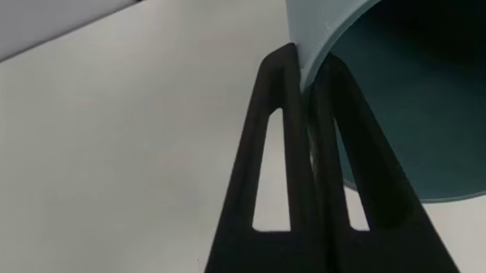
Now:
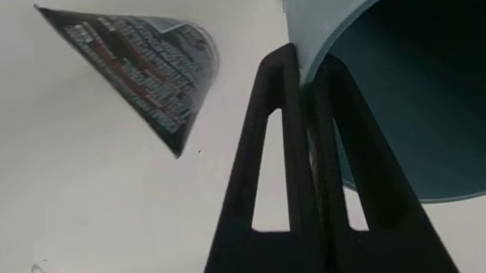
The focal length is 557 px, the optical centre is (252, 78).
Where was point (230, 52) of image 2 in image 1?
out of view
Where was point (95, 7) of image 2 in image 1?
out of view
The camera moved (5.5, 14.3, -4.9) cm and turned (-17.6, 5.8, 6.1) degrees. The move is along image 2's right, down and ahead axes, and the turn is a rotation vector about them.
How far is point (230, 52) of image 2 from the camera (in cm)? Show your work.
In image 1: out of view, so can't triangulate
Estimated depth ≈ 33.1 cm
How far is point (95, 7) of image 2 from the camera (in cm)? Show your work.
In image 1: out of view, so can't triangulate
Estimated depth ≈ 33.6 cm
